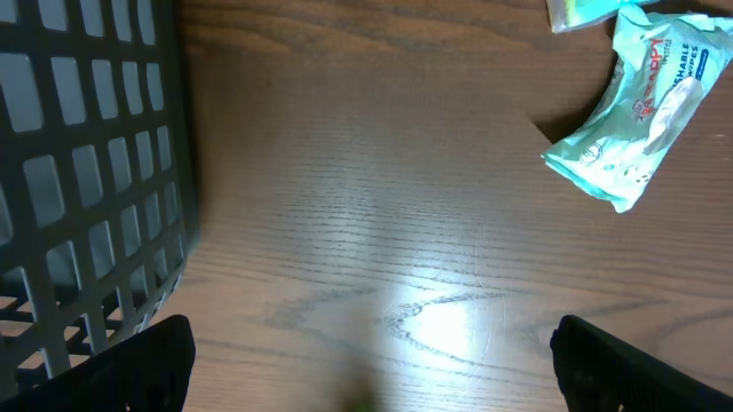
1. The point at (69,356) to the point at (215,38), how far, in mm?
Approximately 207 mm
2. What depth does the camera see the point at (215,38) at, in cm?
Approximately 25.5 cm
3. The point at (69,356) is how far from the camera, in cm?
Approximately 15.8 cm
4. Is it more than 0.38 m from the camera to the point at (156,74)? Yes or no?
No
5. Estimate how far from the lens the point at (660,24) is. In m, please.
Approximately 0.200 m
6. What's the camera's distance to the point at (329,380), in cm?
Approximately 34.1 cm
